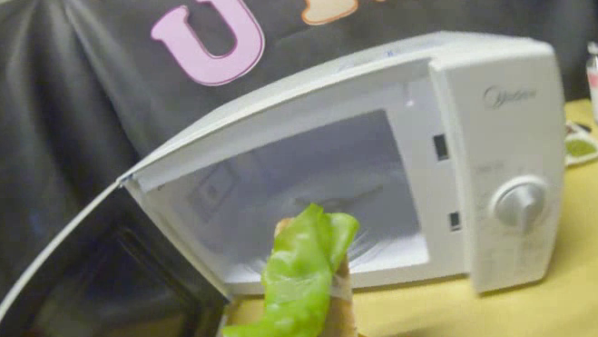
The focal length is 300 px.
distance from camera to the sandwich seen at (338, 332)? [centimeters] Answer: 10.1 cm
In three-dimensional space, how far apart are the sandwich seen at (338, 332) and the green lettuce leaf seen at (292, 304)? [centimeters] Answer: 2.8 cm
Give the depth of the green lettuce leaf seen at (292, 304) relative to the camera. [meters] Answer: 0.094 m
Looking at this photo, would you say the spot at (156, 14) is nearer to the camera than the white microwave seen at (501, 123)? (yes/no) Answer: no
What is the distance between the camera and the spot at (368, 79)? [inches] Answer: 7.3 in
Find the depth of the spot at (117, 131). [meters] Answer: 0.733 m
